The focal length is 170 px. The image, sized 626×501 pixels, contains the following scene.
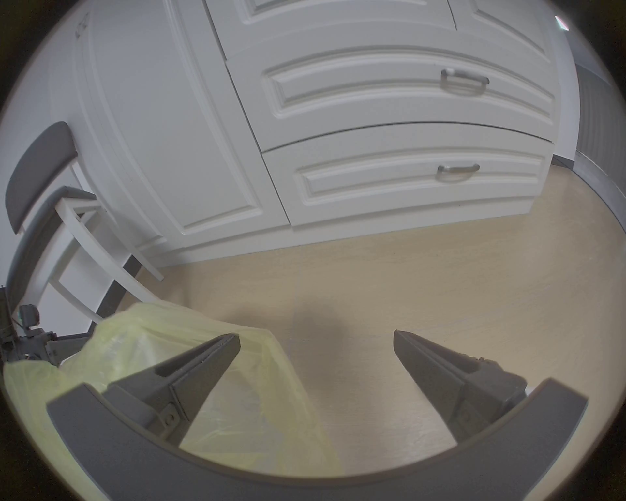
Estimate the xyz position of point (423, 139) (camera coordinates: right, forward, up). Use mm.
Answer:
(205, 243, 207)

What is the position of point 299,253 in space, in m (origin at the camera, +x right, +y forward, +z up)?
(-0.036, 0.462, -0.006)

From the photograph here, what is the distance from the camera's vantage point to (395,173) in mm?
301

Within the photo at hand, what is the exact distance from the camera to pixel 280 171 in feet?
1.032

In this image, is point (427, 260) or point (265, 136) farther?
point (427, 260)

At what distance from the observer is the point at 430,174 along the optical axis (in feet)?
0.953

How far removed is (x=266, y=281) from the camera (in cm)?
42.0

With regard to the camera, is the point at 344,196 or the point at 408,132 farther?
the point at 344,196

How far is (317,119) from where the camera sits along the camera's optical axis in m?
0.241

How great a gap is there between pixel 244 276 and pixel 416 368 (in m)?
0.457

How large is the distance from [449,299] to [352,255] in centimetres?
23.7

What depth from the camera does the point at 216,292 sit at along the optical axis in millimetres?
437

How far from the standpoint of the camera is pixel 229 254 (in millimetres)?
526

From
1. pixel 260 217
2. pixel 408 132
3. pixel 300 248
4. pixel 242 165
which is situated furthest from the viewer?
pixel 300 248

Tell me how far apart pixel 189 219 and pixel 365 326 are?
0.518 metres

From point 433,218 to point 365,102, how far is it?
0.324 metres

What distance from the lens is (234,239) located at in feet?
1.543

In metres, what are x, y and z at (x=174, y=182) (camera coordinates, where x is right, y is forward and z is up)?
(-0.341, 0.326, 0.168)

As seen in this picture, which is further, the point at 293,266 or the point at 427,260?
the point at 293,266

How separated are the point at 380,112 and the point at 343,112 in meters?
0.062

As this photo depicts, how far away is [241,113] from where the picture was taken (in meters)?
0.232

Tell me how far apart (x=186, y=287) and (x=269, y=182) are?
46.0 cm

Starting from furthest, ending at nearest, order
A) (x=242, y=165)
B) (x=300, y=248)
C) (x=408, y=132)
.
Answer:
(x=300, y=248) → (x=242, y=165) → (x=408, y=132)
